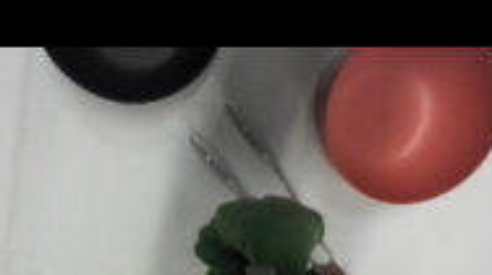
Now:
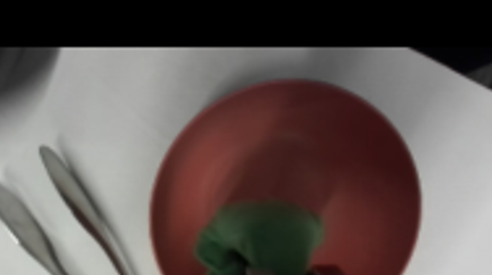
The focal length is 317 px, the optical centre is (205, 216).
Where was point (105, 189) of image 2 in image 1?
[271, 125]
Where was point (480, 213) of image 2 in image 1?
out of view
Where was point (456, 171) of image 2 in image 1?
out of view
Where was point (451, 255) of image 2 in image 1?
out of view
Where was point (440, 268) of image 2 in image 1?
out of view
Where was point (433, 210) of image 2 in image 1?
out of view
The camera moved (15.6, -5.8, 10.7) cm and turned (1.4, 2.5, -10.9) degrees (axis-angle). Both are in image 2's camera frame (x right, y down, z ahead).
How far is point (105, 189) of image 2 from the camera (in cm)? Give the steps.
Same point in image 1: (271, 125)
Lens distortion: small
Corrected for the turn = (271, 125) rotated by (-1.4, -2.5, 10.9) degrees = (271, 147)
Disparity in x = 271 - 105 = 166 px
Pixels from centre = 271 - 205 = 66 px
Depth = (focal length * move right - pixels from centre * move ahead) / disparity = (317 * 15.6 - 66 * 10.7) / 166 = (4945.2 - 706.2) / 166 = 4239 / 166 = 25.5 cm
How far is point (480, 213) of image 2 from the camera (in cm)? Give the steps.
Same point in image 1: out of view, so can't triangulate
Estimated depth: about 26.4 cm
